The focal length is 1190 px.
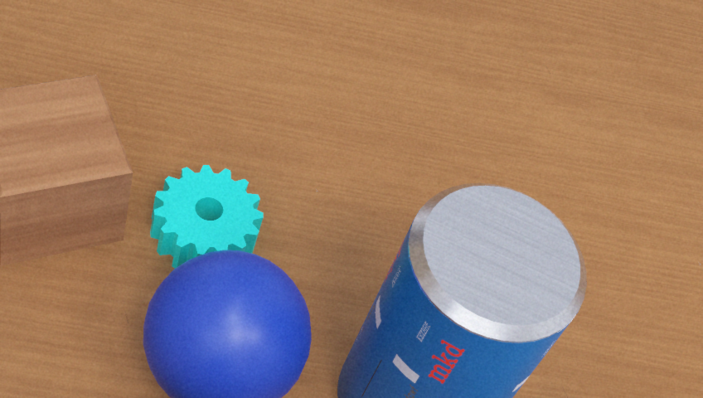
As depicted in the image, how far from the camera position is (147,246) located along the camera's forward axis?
52.7 cm

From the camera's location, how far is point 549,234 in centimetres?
42.6

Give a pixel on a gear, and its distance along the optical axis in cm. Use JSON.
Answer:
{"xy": [204, 215], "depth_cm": 53.9}

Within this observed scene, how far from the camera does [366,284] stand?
54.3cm

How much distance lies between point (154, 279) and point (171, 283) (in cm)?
6.3

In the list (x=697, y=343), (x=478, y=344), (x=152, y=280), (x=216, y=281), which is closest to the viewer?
(x=478, y=344)

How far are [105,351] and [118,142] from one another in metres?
0.087

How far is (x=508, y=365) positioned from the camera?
0.415 metres

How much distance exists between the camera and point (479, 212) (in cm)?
42.4

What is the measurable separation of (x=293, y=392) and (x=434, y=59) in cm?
21.8

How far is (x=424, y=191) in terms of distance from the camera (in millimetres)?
582

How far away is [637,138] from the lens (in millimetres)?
637

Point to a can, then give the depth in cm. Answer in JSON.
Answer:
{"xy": [468, 299], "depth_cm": 40.1}

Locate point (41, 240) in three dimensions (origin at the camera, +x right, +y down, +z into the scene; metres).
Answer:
(-0.130, 0.017, 0.499)

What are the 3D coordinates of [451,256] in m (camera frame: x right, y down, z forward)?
(0.035, 0.020, 0.410)

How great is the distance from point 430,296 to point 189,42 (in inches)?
10.01

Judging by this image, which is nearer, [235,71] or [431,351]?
[431,351]

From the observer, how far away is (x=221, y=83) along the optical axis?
1.942 feet

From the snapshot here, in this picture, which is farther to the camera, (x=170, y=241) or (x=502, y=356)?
(x=170, y=241)
